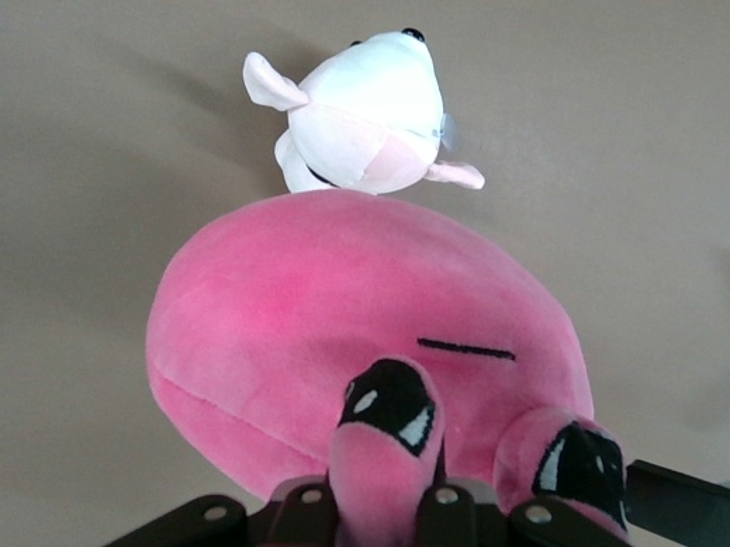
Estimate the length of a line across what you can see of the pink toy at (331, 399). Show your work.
Physical size ≈ 13.7 cm
Edges: (189, 440), (573, 330)
Size in pixels = √((573 − 189)² + (440 − 330)²) = 399 px
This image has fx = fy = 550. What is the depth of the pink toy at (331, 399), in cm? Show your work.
Depth = focal length × physical size ÷ size in pixels = 550 × 13.7 ÷ 399 = 18.9 cm
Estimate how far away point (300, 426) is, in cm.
16.8
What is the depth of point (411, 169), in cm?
37.0
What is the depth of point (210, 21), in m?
0.435
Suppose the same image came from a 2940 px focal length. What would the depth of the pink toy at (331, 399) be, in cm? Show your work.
Depth = focal length × physical size ÷ size in pixels = 2940 × 13.7 ÷ 399 = 100.9 cm
